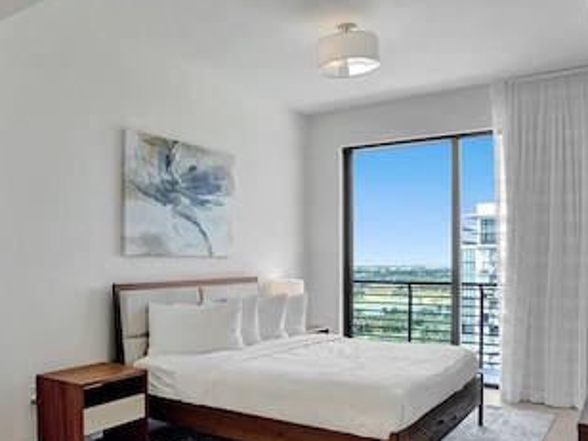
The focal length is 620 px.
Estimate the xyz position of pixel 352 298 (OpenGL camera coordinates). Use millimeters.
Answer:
(582, -839, -6681)

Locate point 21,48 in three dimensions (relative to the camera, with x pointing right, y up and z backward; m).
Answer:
(-1.66, 1.05, -3.62)

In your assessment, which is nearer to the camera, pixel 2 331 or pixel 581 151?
pixel 2 331

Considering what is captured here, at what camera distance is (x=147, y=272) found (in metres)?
4.53

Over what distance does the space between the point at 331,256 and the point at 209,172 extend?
1.98m

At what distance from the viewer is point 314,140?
6.77 metres

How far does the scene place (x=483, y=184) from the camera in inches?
239

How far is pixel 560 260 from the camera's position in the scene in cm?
540

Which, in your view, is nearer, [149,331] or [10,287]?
[10,287]

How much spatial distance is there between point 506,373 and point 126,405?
337 centimetres

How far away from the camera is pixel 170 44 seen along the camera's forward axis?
14.5ft

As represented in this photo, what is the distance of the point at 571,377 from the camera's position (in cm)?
531

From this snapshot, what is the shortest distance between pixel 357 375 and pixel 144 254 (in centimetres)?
188

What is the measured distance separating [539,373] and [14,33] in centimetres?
478

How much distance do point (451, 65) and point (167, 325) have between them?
3.02 metres

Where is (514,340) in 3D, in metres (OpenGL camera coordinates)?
(1.80, -1.02, -5.47)

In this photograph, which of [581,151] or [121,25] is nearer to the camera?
[121,25]

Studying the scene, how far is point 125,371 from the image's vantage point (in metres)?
3.69

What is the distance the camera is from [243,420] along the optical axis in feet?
11.5

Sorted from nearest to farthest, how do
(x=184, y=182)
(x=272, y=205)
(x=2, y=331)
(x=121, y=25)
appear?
(x=2, y=331)
(x=121, y=25)
(x=184, y=182)
(x=272, y=205)

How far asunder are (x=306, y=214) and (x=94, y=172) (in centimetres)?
304

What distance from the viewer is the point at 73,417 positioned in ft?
10.7

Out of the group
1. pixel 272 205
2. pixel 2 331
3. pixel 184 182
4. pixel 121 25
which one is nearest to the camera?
pixel 2 331
